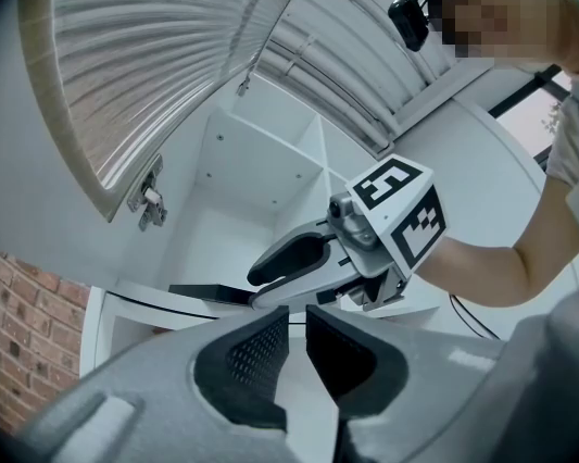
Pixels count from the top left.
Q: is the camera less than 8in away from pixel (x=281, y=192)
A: No.
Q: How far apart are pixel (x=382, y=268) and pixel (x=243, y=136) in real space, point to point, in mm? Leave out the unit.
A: 338
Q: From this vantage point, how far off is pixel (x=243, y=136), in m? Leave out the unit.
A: 0.303
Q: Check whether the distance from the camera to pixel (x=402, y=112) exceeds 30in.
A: Yes.
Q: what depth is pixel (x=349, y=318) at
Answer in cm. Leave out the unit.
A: 8.4
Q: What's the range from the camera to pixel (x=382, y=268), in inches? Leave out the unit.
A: 4.3
